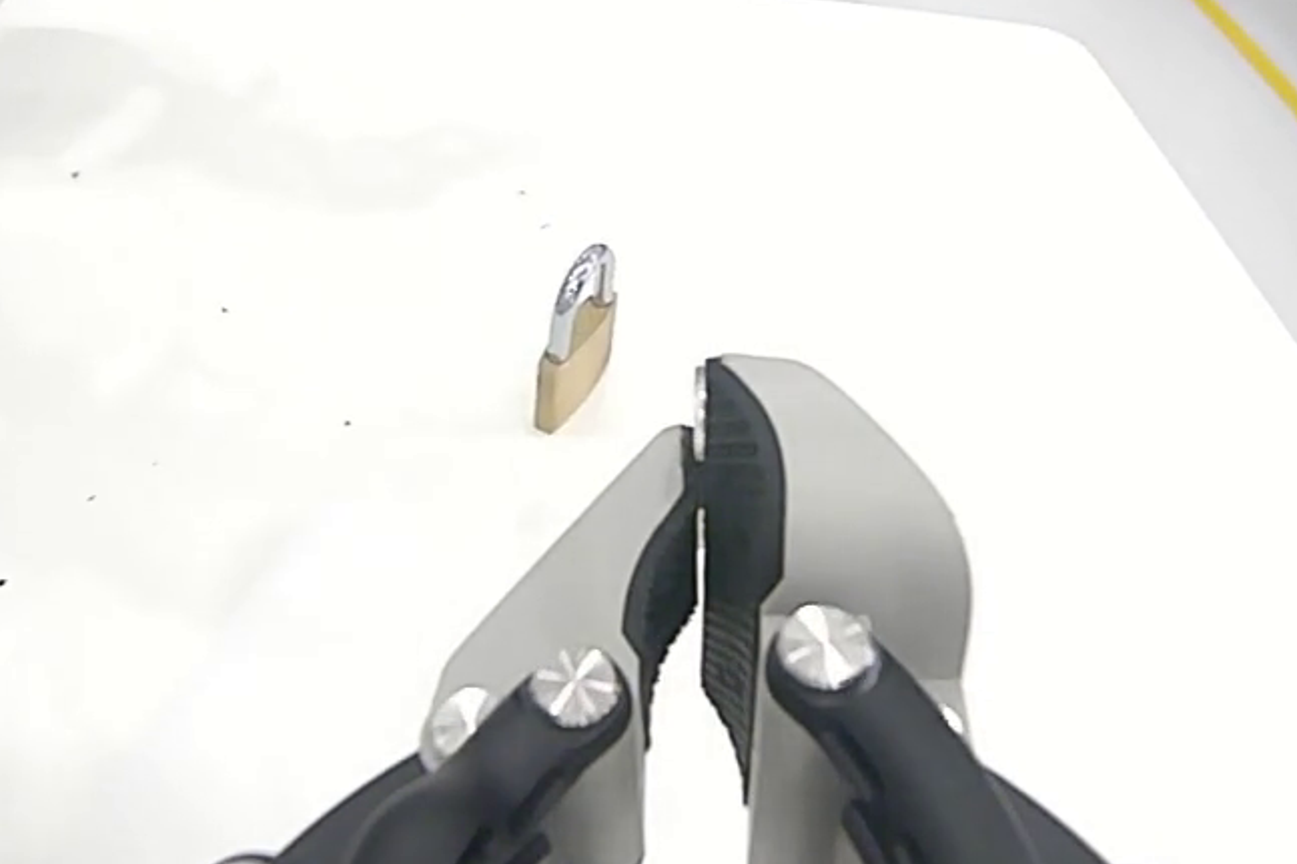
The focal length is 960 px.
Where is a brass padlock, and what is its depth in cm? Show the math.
Location: (584, 313)
Opposite edges: (557, 429), (603, 244)
Size in the image = √((603 − 557)² + (429 − 244)²) = 191 px
Real size ≈ 6.6 cm
Depth = focal length × real size / size in the image = 960 × 6.6 / 191 = 33.2 cm
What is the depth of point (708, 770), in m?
0.258
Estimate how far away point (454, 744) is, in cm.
8.3
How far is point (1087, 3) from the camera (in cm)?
248.7
